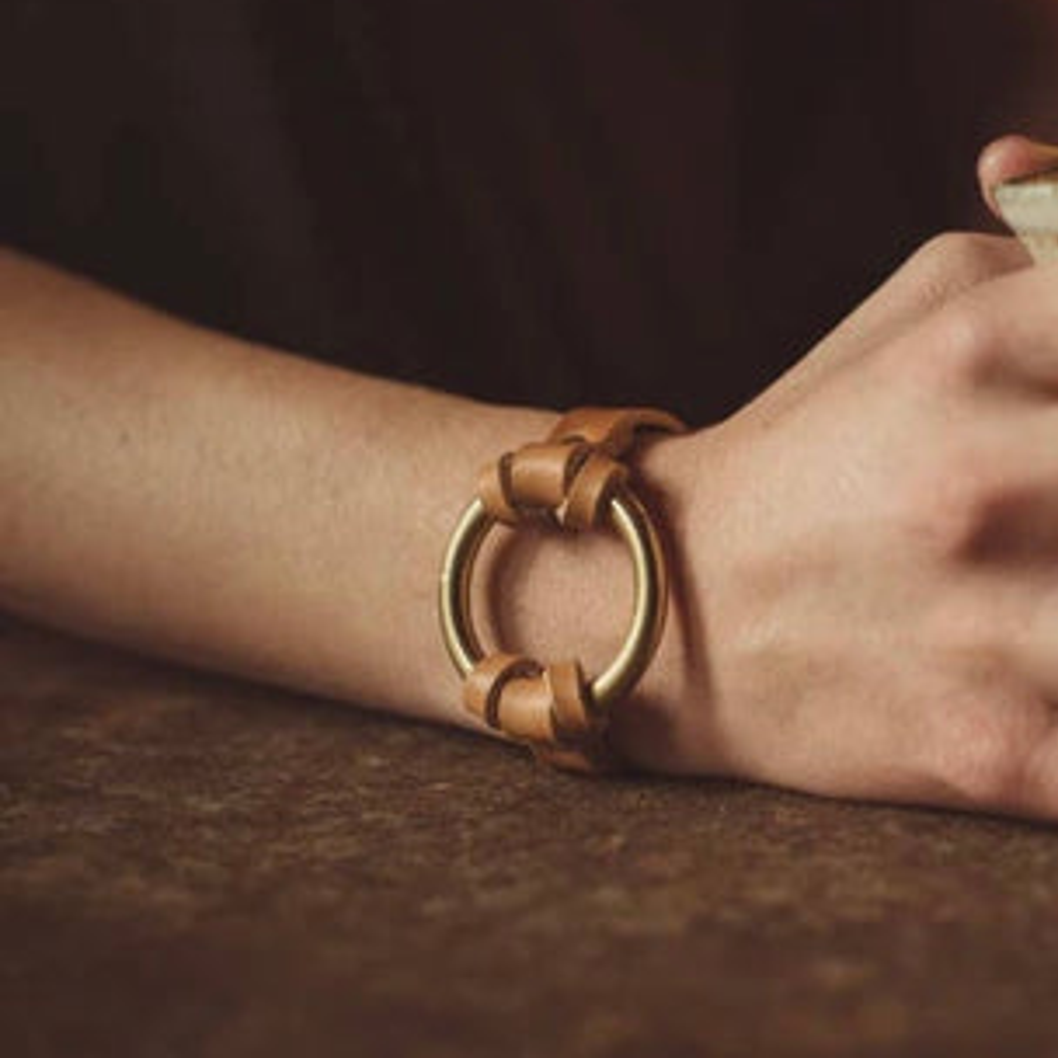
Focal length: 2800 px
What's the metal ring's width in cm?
3.9 cm.

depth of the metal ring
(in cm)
49.4 cm.

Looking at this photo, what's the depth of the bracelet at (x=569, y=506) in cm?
50.0 cm.

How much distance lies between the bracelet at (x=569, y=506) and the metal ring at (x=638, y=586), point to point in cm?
2.0 cm.

